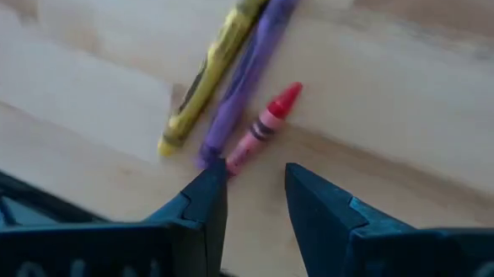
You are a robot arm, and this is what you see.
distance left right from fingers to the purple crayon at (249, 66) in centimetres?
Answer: left 0.6 cm
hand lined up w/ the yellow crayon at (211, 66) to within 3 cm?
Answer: no
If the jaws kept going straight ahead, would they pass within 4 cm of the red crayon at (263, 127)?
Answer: yes
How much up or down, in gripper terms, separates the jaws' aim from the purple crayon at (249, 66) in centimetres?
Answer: up 4.1 cm
